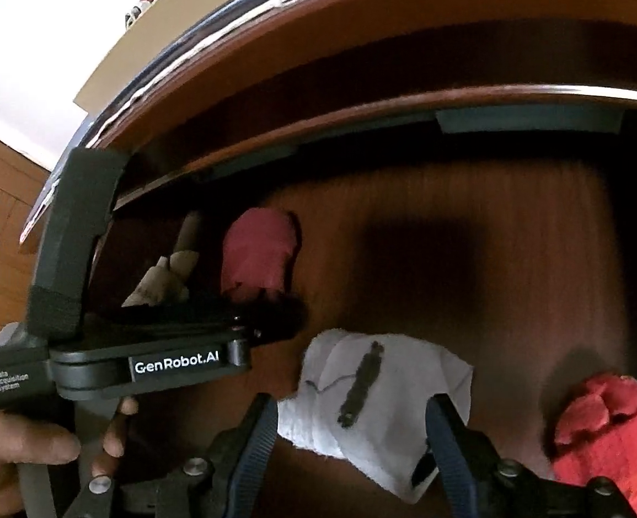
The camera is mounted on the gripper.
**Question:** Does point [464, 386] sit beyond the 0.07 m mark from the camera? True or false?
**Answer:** true

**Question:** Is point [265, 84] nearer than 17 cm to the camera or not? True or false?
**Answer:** true

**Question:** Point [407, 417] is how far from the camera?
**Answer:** approx. 15.0 cm

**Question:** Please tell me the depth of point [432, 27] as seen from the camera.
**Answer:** approx. 7.4 cm

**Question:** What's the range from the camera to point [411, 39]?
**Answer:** approx. 8.2 cm

